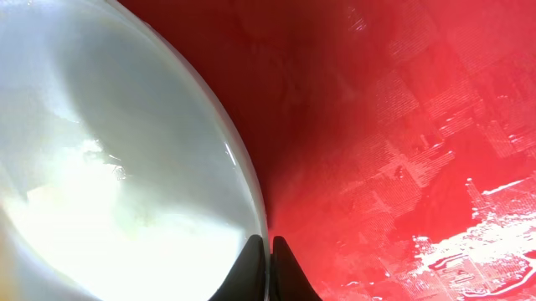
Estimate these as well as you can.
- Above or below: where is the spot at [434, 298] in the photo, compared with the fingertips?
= below
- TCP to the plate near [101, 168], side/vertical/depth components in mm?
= 71 to the left; 15 up; 31 forward
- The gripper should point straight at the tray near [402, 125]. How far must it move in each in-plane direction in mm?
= 40 to the right; 45 up
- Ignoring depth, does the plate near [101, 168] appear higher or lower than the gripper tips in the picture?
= higher
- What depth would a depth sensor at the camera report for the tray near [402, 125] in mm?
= 79
